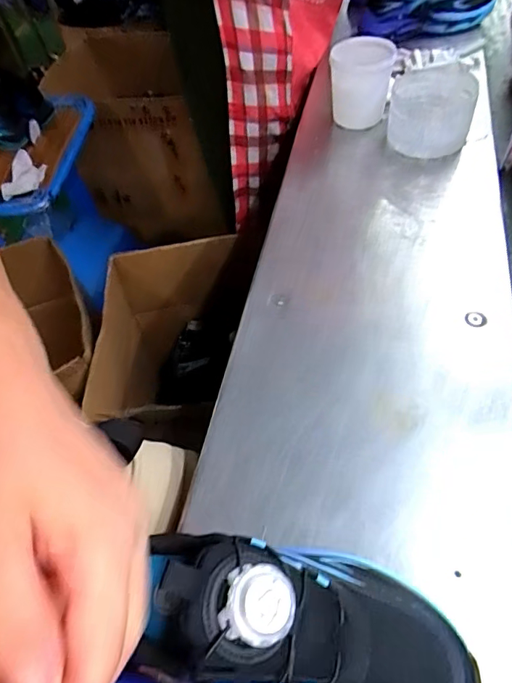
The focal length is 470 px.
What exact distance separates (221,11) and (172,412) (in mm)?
513

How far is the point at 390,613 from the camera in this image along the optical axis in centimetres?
25.1

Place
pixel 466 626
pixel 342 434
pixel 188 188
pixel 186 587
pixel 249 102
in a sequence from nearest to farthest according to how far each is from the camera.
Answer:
pixel 186 587 → pixel 466 626 → pixel 342 434 → pixel 249 102 → pixel 188 188

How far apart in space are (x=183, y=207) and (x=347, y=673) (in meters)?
1.15

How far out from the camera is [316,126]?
24.06 inches

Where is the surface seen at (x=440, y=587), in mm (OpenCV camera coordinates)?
(115, 154, 292)

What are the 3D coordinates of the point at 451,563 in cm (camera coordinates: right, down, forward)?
(12.6, 14.3, 30.1)

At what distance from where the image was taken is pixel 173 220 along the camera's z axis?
1.25 metres

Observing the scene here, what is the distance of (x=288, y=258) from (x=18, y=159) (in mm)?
682

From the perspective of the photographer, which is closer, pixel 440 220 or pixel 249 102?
pixel 440 220

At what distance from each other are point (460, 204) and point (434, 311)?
0.532 ft

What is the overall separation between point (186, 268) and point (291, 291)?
47.6 cm

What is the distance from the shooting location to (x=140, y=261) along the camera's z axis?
0.82m

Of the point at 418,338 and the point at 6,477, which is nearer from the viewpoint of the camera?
the point at 6,477

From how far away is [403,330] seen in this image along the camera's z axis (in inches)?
16.23

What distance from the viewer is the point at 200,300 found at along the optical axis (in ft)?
3.08

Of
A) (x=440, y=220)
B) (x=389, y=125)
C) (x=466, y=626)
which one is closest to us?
(x=466, y=626)

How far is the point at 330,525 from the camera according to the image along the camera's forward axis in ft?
1.05

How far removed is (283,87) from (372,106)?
15.7cm

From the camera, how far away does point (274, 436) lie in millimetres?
368

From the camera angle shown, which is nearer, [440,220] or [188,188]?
[440,220]

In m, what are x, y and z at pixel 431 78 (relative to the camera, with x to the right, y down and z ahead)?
(0.207, -0.309, 0.549)

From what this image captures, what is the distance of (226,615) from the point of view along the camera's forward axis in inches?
8.09
